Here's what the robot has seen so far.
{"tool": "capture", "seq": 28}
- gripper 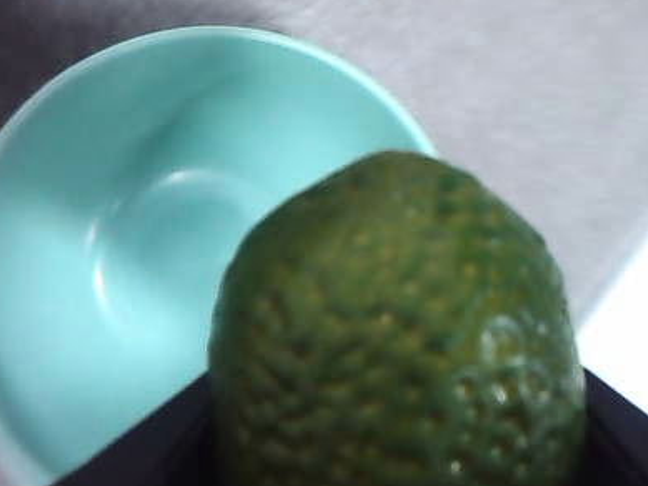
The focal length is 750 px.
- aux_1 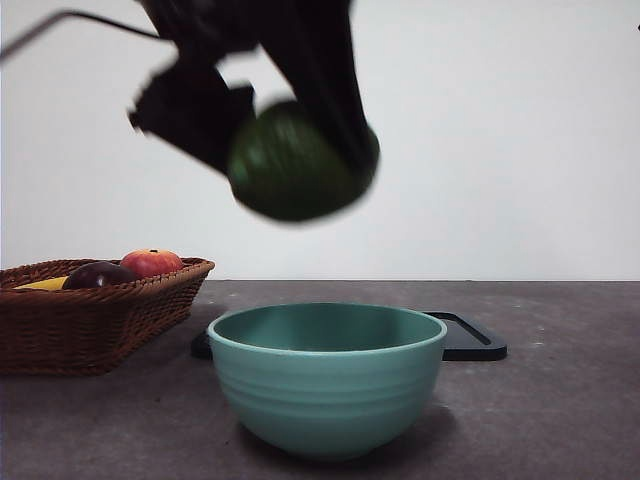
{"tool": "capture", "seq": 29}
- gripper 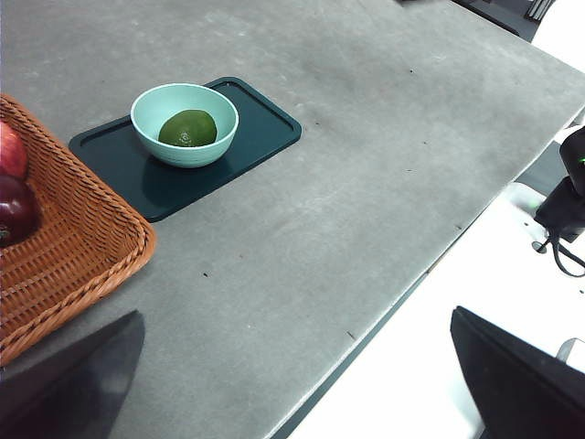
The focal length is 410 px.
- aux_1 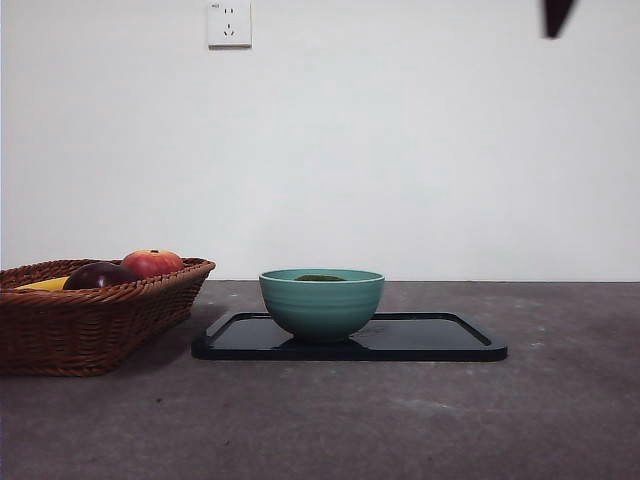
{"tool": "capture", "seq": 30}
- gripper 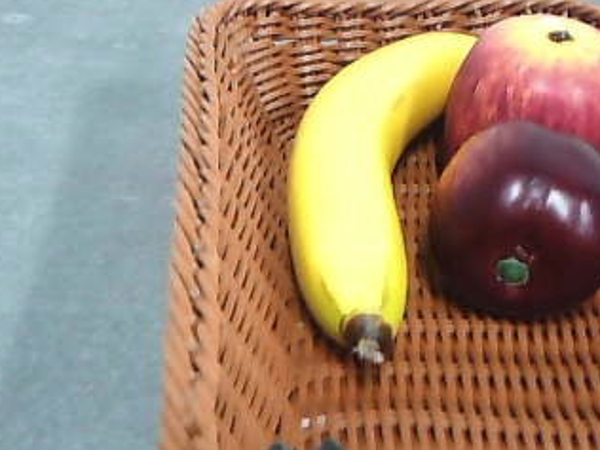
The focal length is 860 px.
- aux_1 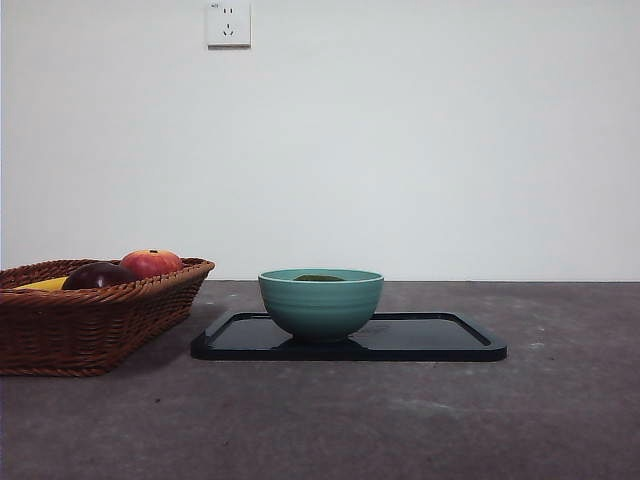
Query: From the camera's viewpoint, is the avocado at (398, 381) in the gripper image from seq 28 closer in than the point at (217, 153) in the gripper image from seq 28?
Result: yes
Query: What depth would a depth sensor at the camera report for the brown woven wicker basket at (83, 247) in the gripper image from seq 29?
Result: 40.9 cm
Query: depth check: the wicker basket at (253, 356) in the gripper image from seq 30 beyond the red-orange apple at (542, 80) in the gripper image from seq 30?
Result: no
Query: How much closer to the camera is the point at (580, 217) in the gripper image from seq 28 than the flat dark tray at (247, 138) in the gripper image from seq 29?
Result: 28.4 cm
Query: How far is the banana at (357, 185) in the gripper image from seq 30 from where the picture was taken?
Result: 28.9 cm
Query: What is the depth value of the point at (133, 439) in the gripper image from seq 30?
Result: 25.9 cm
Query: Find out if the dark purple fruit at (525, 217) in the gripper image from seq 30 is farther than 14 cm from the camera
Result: yes
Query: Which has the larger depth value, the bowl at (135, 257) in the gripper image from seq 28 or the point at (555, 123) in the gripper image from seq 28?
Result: the point at (555, 123) in the gripper image from seq 28
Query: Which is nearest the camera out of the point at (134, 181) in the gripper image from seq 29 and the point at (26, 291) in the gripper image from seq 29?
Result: the point at (26, 291) in the gripper image from seq 29
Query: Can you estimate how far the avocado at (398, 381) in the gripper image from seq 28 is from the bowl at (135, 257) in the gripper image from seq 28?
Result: 16.5 cm
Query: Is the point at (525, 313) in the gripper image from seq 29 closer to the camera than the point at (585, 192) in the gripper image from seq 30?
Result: no
